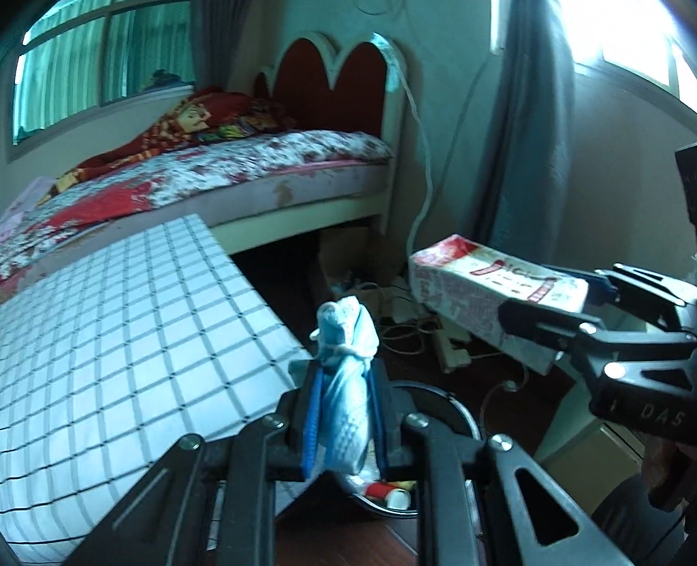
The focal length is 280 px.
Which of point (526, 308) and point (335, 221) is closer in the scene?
point (526, 308)

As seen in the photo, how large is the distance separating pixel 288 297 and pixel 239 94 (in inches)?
47.96

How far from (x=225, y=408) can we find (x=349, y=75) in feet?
4.007

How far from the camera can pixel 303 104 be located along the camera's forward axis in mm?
1213

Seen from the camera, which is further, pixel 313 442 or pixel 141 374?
pixel 141 374

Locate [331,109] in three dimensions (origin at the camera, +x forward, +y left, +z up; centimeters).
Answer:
(107.7, 7.6, 78.6)

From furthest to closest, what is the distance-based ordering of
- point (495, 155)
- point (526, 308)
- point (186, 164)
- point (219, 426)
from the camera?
point (186, 164) > point (495, 155) > point (219, 426) > point (526, 308)

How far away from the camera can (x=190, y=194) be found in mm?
560

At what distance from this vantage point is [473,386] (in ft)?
2.372

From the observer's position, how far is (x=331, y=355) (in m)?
0.115

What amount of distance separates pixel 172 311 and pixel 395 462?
30.9 centimetres

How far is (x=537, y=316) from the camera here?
0.343ft

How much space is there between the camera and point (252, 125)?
3.914ft

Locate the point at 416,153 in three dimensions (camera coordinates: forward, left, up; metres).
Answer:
(0.893, -0.240, 0.465)

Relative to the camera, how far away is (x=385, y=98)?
84.6 centimetres

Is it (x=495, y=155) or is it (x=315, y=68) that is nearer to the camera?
(x=495, y=155)

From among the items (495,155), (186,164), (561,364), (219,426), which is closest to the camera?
(219,426)

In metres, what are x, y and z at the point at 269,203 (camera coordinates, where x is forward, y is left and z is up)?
(0.727, 0.216, 0.223)

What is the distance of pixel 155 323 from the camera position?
0.856 feet

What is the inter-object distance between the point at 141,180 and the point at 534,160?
0.937 m

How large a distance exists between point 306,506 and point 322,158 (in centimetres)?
92.3

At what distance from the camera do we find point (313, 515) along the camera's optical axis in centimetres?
42.0

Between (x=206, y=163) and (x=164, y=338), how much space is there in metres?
0.556
